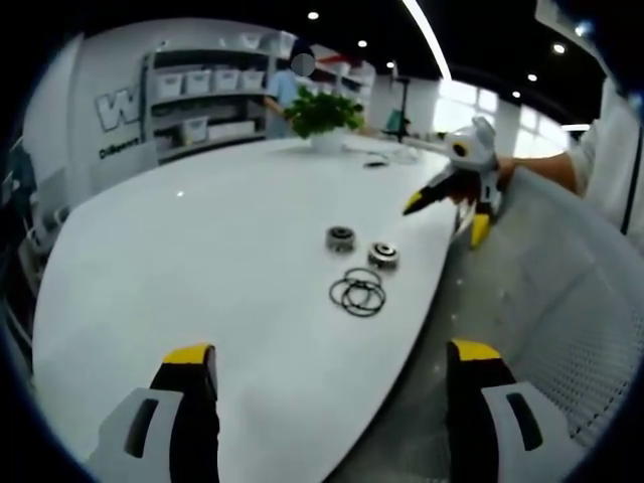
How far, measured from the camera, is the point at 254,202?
1.349 ft

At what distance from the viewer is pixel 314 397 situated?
0.135 m

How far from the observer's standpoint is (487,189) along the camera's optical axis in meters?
0.237

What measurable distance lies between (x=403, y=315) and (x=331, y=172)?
51.8 cm

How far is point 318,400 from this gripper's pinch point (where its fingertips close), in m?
0.062

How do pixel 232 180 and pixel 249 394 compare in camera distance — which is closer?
pixel 249 394

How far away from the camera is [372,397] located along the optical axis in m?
0.136

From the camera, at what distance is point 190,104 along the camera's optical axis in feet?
5.745

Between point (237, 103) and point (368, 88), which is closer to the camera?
point (237, 103)

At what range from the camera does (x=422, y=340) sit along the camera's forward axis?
0.647 feet

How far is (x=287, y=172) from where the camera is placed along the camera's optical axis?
606 mm

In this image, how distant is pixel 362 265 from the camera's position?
0.273 meters

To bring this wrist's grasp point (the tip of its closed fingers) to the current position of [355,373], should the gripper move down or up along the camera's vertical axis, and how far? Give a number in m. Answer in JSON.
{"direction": "down", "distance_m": 0.046}

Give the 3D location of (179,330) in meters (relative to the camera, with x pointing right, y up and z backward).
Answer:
(-0.147, -0.083, -0.163)

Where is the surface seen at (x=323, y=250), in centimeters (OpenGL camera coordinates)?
(-0.6, -0.4, -29.4)

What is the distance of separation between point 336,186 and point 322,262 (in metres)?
0.299

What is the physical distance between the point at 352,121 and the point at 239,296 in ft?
2.775

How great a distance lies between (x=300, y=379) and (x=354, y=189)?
0.448 meters

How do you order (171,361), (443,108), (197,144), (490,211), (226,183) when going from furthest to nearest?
1. (443,108)
2. (197,144)
3. (226,183)
4. (490,211)
5. (171,361)

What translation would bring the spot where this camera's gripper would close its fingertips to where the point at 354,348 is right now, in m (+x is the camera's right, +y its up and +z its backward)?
(0.020, -0.032, -0.059)

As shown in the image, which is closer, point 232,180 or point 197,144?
point 232,180

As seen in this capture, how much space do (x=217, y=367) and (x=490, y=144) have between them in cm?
42.4

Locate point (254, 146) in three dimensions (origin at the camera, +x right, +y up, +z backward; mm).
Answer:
(-418, 572, -1064)

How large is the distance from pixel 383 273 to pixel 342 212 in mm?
170

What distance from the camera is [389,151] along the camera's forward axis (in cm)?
116.6

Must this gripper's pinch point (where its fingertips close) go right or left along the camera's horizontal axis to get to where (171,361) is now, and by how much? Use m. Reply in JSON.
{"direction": "left", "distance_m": 0.076}

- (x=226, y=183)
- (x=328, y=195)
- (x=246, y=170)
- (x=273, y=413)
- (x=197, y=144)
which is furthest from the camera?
(x=197, y=144)
